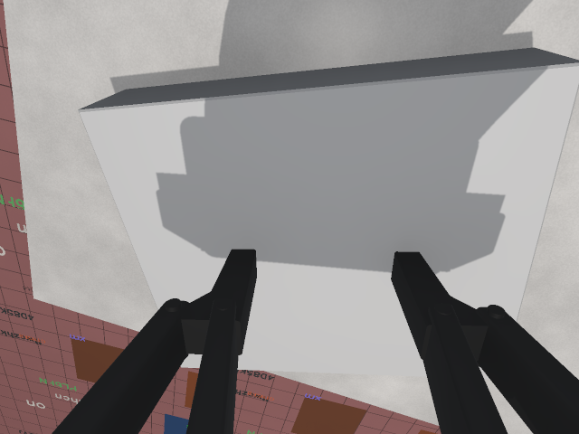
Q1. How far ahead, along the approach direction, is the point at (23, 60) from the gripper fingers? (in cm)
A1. The gripper's remaining advance to be level with the point at (23, 60) is 4.9 cm.

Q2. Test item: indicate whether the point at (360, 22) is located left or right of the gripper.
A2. To center on the point at (360, 22), the arm must translate right.

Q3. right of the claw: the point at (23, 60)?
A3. No.

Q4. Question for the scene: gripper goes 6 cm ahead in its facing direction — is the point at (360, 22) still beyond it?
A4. No.

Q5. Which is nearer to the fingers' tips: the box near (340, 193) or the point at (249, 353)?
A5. Looking at the box near (340, 193) and the point at (249, 353), the one closer to the robot's fingers is the box near (340, 193).

